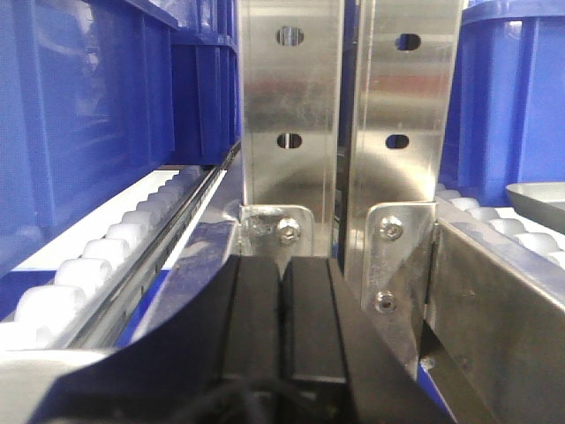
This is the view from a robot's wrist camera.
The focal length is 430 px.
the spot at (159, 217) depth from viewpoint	463 mm
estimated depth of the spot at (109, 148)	367 mm
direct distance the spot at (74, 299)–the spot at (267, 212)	149 mm
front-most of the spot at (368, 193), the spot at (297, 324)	the spot at (297, 324)
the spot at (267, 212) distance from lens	202 mm
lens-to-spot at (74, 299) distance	271 mm
